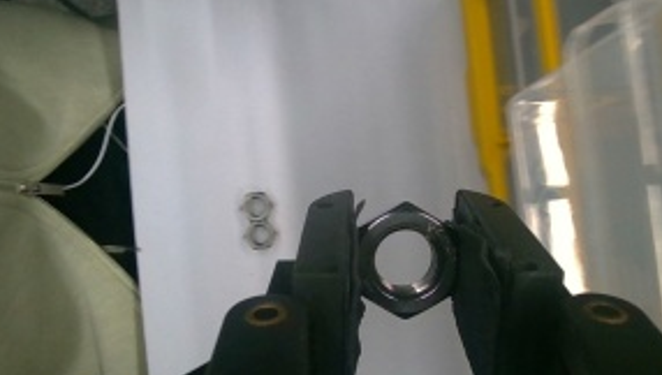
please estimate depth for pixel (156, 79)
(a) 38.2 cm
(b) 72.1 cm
a
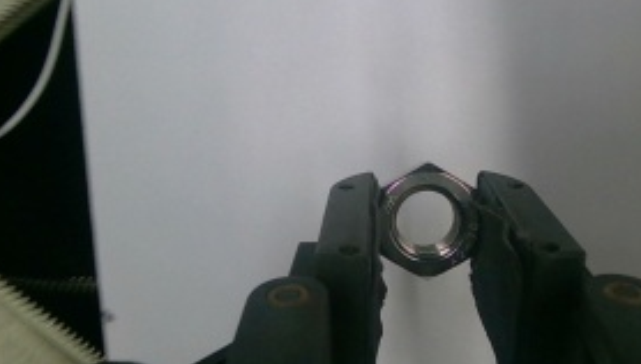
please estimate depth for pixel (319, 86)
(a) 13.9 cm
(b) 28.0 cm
a
